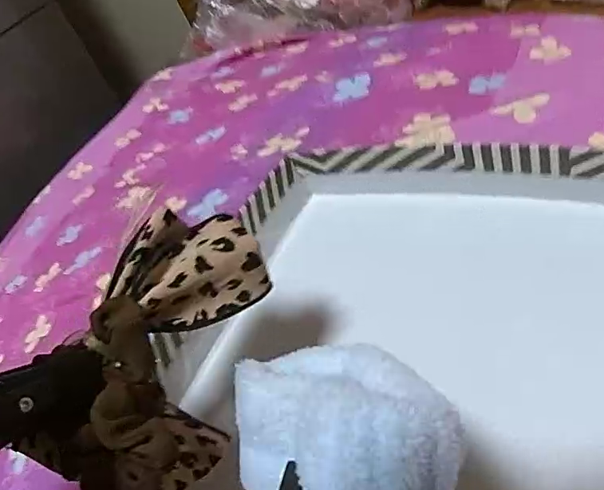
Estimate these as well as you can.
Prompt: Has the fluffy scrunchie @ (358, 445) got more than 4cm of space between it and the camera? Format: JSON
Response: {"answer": true}

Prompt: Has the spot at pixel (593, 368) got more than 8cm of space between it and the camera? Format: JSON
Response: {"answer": true}

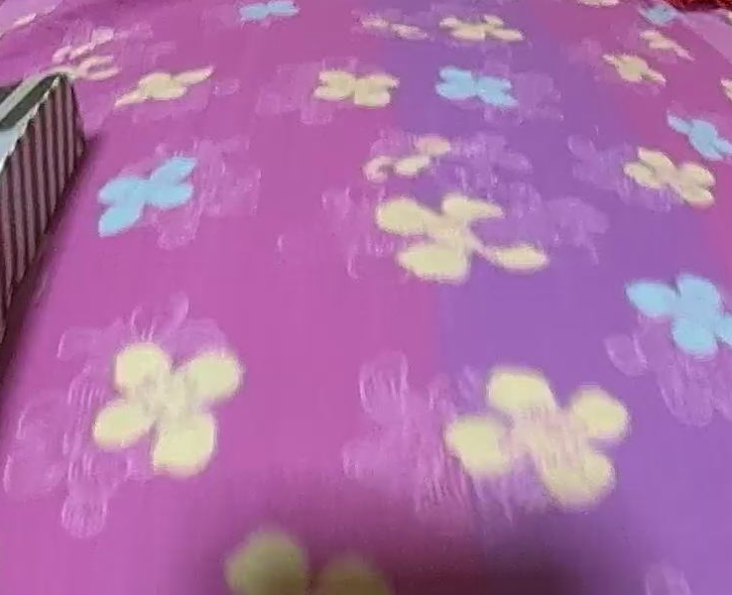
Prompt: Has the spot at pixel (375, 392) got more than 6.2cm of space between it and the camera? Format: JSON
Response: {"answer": true}

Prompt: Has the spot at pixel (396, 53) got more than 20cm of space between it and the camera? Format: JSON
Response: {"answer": true}

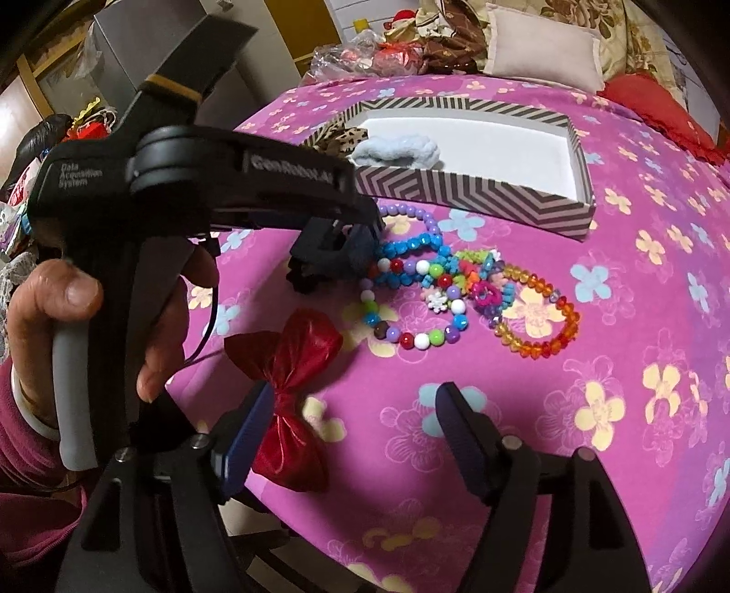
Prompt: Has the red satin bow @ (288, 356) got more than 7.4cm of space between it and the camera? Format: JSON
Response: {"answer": true}

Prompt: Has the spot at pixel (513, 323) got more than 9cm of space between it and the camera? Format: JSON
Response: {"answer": true}

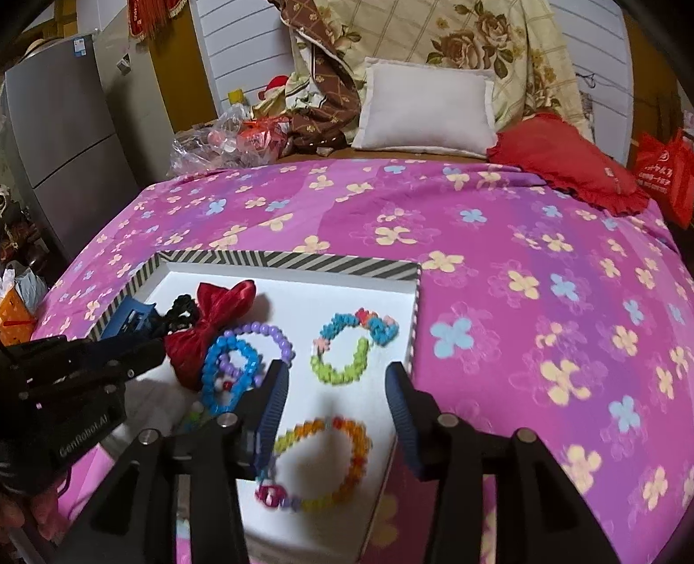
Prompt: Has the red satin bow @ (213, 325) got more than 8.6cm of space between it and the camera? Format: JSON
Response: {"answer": true}

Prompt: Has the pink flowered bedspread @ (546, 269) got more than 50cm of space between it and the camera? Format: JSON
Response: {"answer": false}

